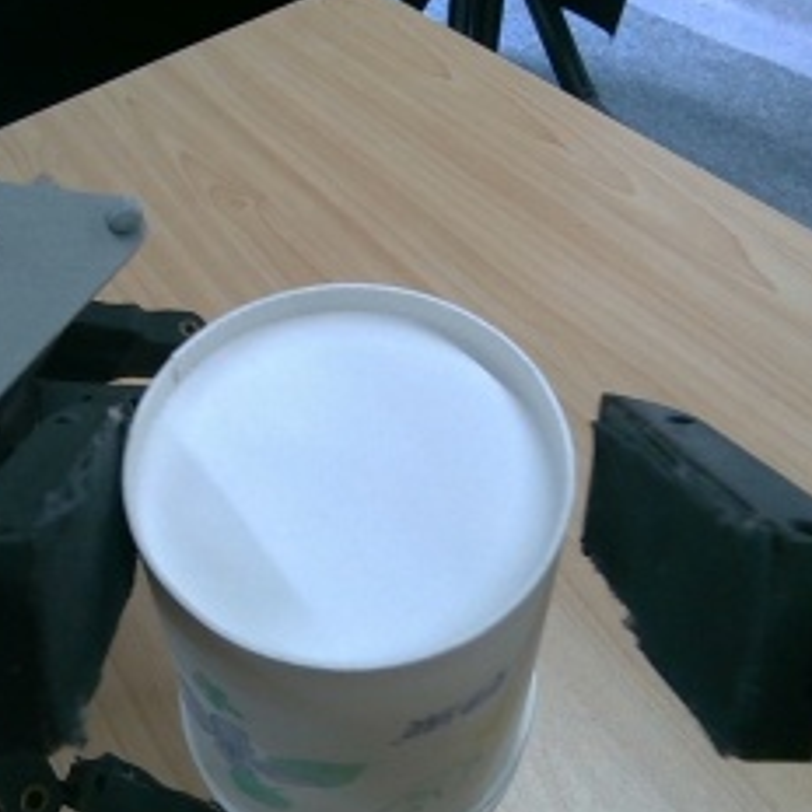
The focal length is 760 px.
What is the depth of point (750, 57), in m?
1.483
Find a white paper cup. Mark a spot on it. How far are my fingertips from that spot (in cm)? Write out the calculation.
Where the fingertips would meet: pixel (356, 446), depth ≈ 11.2 cm
White paper cup: pixel (351, 470), depth ≈ 8.9 cm
Forward = object depth - fingertip depth = 8.9 - 11.2 = -2.3 cm
Right of the fingertips ≈ -0.2 cm
Down from the fingertips ≈ 0.2 cm
Straight-line distance = √(forward² + right² + down²) = √((-2.3)² + (-0.2)² + 0.2²) = 2.3 cm
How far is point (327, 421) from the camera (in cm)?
9.3
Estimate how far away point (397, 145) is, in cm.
43.1
